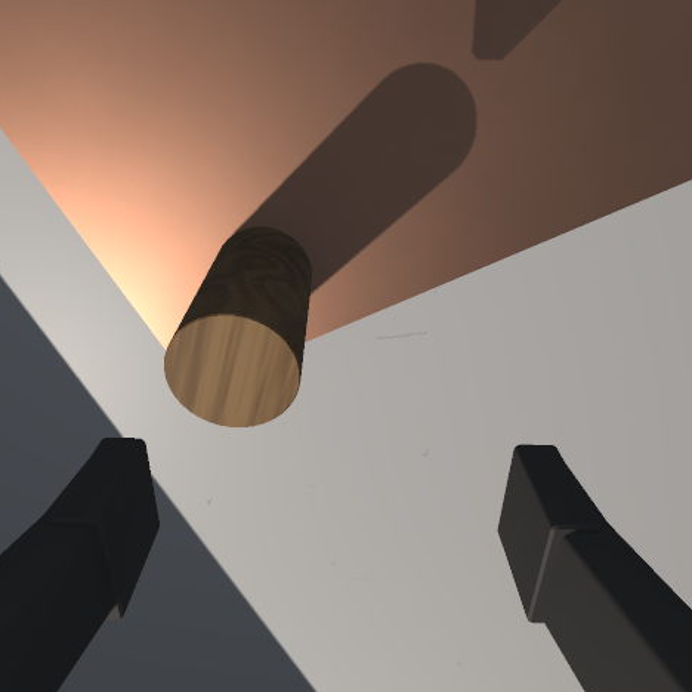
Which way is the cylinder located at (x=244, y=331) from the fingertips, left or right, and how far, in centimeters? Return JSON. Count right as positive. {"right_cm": -2.3}
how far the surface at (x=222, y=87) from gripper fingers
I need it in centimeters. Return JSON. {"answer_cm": 13.9}
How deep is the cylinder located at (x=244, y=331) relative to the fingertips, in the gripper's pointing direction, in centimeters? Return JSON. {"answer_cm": 4.1}
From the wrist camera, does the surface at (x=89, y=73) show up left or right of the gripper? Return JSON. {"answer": "left"}
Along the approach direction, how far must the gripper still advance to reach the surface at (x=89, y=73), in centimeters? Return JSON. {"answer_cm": 11.0}
